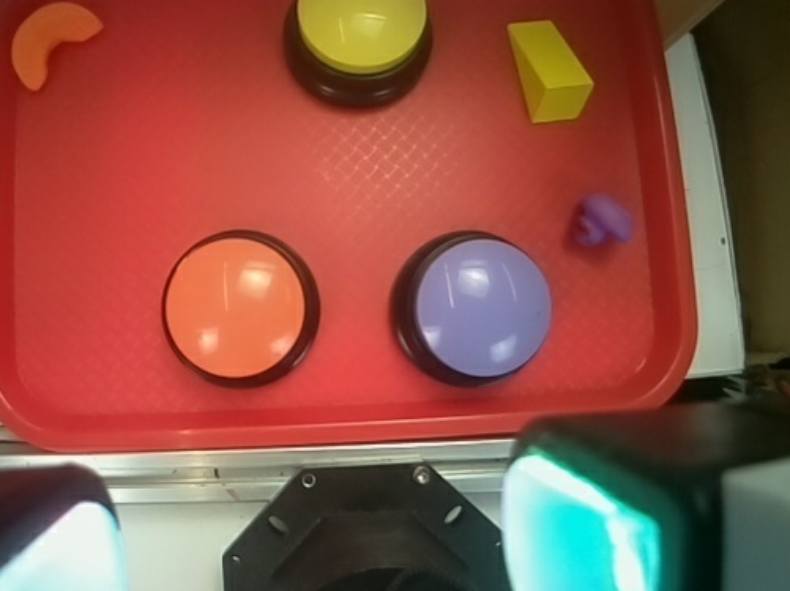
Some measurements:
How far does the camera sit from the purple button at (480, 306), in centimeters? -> It's roughly 27.4 centimeters from the lens.
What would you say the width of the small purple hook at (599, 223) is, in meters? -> About 0.030 meters across.
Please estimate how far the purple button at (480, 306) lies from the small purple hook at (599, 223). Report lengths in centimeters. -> About 9.1 centimeters, straight-line.
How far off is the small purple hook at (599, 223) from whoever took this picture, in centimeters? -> The depth is 29.2 centimeters.
